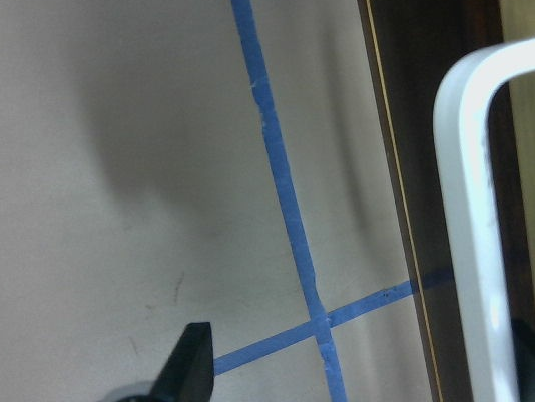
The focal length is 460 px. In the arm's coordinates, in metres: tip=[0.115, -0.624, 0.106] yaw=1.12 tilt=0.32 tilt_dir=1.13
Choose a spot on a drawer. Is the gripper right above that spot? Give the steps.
Drawer: at (423, 22)
Going straight down, the gripper lands at: (276, 244)
Offset right in the image: about 0.057 m
Offset up in the image: about 0.114 m
Image right, in the arm's axes = (cos(yaw), sin(yaw)) = (cos(1.12), sin(1.12)) = (0.436, 0.900)
Image up, in the arm's axes = (-sin(yaw), cos(yaw)) = (-0.900, 0.436)
Move = offset right * image right + offset up * image up = 0.057 * (0.436, 0.900) + 0.114 * (-0.900, 0.436) = (-0.078, 0.101) m
Goal = tip + move = (0.115, -0.624) + (-0.078, 0.101) = (0.037, -0.523) m
Distance to move = sqrt((-0.078)^2 + 0.101^2) = 0.128 m
Lined up (within 0.02 m)? 0.128 >= 0.02, so no
